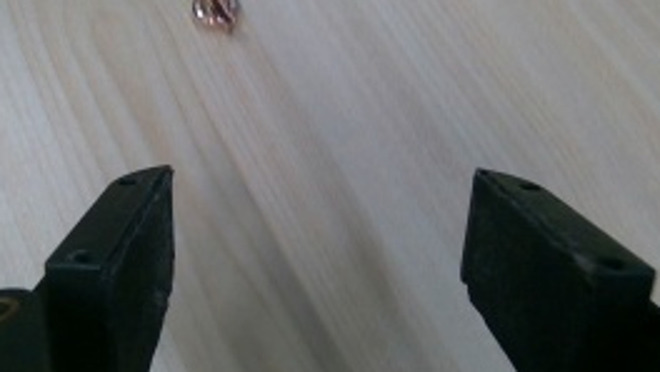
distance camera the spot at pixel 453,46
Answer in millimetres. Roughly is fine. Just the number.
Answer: 152
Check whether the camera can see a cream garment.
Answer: no
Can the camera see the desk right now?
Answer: yes
